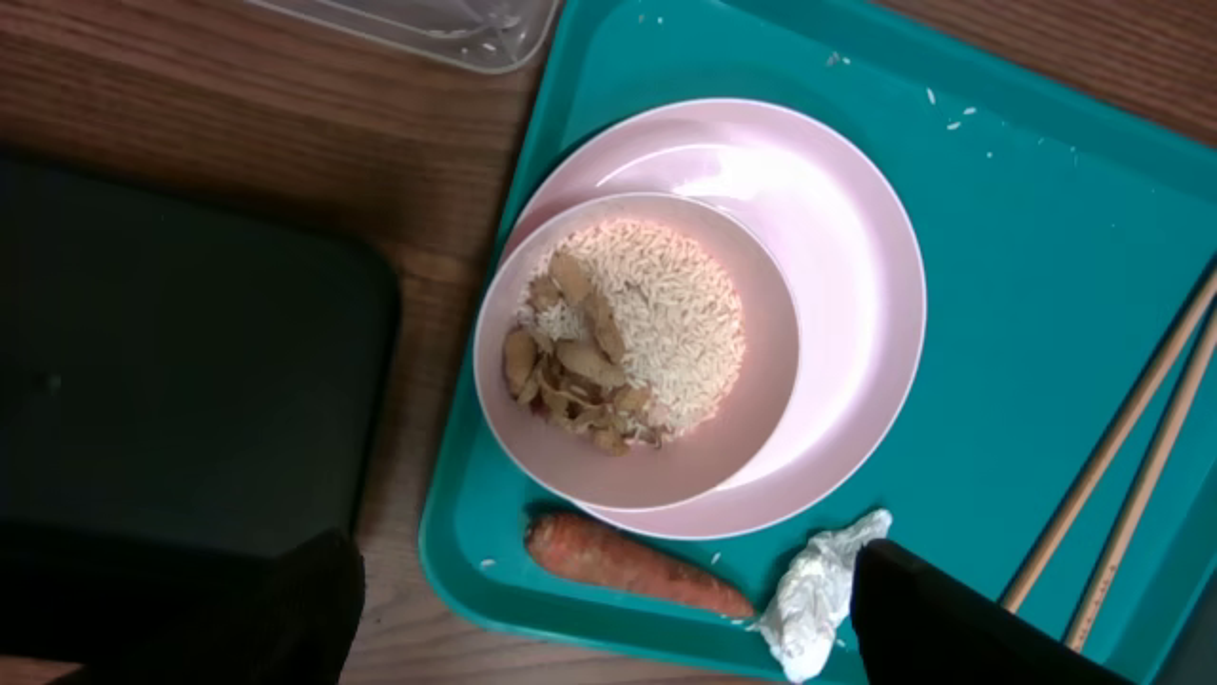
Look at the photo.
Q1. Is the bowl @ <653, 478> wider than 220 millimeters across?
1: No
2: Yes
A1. 1: No

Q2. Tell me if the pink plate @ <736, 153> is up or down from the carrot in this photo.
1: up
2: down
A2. 1: up

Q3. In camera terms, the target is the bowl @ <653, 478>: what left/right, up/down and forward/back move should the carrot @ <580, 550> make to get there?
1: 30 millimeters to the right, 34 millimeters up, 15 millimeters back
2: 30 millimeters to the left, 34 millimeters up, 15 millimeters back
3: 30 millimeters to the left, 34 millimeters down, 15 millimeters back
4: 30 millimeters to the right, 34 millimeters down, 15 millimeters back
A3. 1: 30 millimeters to the right, 34 millimeters up, 15 millimeters back

